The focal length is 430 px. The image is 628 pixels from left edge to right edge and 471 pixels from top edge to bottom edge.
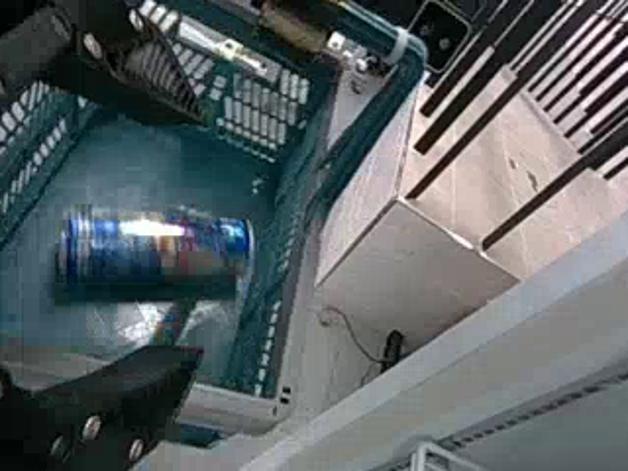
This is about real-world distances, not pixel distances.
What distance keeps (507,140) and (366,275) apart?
1.158 m

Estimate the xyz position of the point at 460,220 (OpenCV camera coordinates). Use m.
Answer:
(0.438, -0.044, 1.244)

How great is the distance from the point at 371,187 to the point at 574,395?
44.87 inches

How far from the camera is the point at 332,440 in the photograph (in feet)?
1.612

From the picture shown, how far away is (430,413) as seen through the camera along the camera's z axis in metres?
0.401

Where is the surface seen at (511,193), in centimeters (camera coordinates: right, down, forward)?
(75.8, -16.3, 157.6)

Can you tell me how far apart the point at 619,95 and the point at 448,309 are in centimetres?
287.5

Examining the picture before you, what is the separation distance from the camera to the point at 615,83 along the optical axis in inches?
119.37

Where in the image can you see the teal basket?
[283,285]

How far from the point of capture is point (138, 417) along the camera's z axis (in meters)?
0.140

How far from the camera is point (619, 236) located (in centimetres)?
25.6

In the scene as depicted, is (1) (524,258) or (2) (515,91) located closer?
(2) (515,91)

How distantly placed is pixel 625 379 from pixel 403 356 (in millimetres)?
1250

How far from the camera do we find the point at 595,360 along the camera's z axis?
0.300 metres

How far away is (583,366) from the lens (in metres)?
0.307

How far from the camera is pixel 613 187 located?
228.7 centimetres

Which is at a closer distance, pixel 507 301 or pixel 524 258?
pixel 507 301

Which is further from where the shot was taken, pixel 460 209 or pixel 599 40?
pixel 599 40
